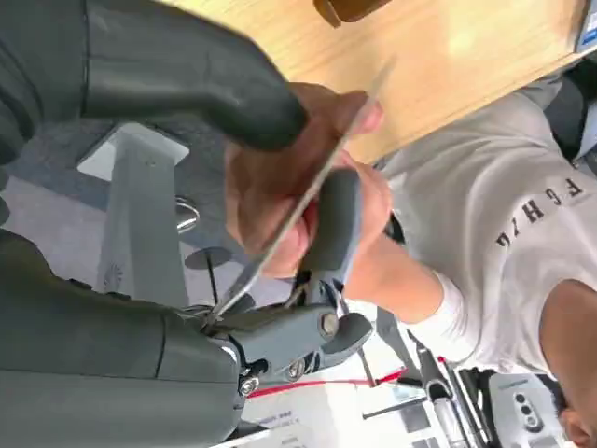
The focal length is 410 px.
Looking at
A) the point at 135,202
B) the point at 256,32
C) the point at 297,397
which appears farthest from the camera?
the point at 297,397

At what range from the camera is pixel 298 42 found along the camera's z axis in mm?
364

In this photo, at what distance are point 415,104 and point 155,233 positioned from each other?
1.028 meters

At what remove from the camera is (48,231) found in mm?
1712

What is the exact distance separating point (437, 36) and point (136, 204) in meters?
1.104

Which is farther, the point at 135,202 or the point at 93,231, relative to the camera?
the point at 93,231

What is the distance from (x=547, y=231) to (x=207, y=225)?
163.7 centimetres

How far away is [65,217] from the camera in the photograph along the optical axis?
1665 millimetres

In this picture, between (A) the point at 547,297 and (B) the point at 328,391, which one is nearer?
(A) the point at 547,297

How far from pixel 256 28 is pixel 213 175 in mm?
1430

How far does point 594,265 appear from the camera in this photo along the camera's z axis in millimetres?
623

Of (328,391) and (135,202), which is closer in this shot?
(135,202)

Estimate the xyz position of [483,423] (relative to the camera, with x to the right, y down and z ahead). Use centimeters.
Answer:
(67.8, 73.2, 149.0)

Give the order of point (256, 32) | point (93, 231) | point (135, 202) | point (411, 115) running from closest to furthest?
point (256, 32), point (411, 115), point (135, 202), point (93, 231)

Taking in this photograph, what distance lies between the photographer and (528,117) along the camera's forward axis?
2.526ft

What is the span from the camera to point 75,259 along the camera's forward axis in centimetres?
197.0

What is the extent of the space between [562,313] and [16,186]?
1.671 meters

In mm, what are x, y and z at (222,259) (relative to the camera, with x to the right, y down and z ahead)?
(-464, 213, 2439)

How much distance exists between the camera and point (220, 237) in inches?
86.80

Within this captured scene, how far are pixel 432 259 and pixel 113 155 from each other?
1.151 metres

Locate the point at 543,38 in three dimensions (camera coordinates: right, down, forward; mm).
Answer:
(271, -205, 455)

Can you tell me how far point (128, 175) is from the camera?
1316 mm

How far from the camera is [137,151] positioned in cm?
137.2
